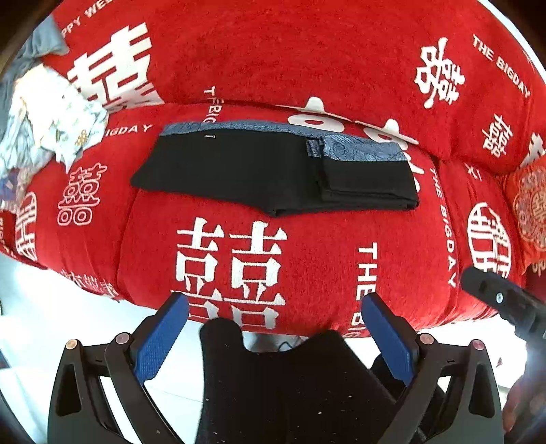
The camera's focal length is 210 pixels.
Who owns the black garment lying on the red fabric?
I can't tell from the photo who owns it.
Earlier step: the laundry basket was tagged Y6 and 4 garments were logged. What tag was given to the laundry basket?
The laundry basket was tagged Y6.
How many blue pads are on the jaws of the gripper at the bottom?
Two blue pads
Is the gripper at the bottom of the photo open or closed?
The gripper is open, with its two jaws spread apart.
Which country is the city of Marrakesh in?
Morocco
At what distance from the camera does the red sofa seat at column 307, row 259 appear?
~368 mm.
